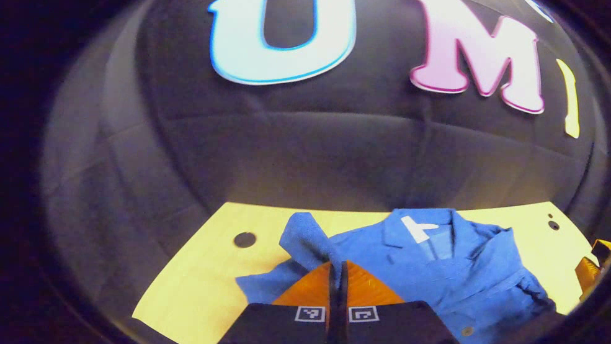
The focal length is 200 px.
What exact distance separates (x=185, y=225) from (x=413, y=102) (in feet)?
2.64

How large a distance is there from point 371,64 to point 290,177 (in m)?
0.34

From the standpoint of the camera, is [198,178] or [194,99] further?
[198,178]

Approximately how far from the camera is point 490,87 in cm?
25.1

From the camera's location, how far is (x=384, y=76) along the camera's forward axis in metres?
0.32

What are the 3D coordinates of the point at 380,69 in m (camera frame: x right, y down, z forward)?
(0.138, -0.231, 0.319)

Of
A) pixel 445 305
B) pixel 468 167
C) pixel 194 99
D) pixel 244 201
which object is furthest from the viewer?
pixel 244 201

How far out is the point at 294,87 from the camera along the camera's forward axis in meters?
0.37

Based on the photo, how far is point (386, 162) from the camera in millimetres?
405

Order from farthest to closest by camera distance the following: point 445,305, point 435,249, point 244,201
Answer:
1. point 244,201
2. point 435,249
3. point 445,305

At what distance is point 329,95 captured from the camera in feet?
1.21

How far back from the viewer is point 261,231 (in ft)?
1.44

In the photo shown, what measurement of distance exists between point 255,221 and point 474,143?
0.57 meters

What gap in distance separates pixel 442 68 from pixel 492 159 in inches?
11.18

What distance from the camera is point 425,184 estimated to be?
0.40 meters

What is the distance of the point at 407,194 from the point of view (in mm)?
427

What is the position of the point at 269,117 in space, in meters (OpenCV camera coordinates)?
(-0.082, -0.135, 0.418)

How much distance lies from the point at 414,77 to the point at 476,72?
6.20 inches

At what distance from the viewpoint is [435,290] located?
0.664 ft

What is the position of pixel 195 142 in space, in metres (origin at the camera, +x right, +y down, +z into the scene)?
(-0.313, -0.094, 0.495)

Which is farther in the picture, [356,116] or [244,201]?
[244,201]

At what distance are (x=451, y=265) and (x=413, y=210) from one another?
7.23 inches

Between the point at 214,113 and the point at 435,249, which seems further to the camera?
the point at 214,113
